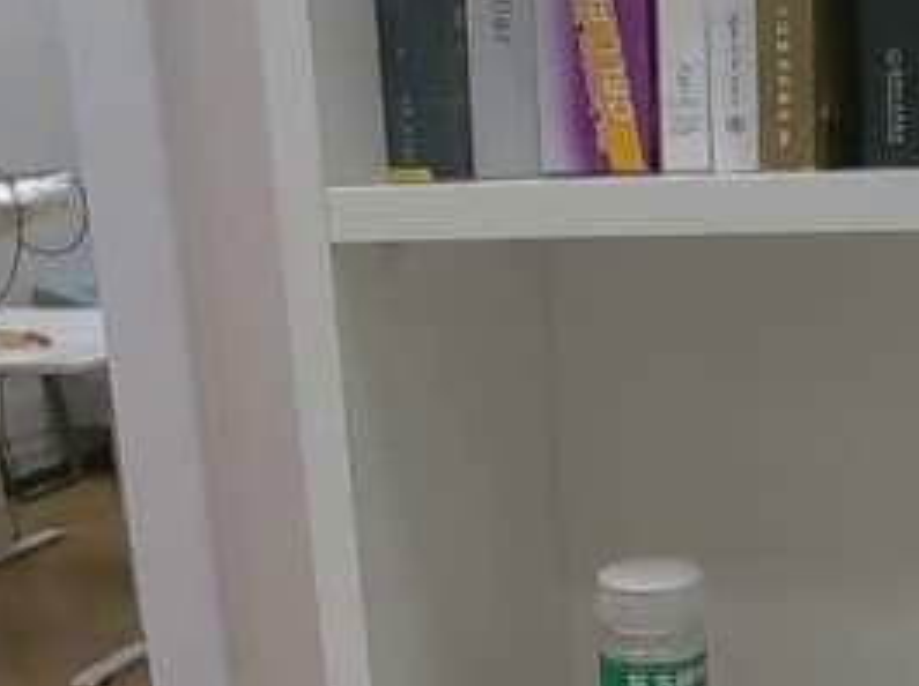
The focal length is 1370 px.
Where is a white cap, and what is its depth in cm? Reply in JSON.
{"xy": [643, 597], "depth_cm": 49.2}
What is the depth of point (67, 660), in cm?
324.5
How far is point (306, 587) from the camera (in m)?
0.77
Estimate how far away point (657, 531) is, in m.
0.71
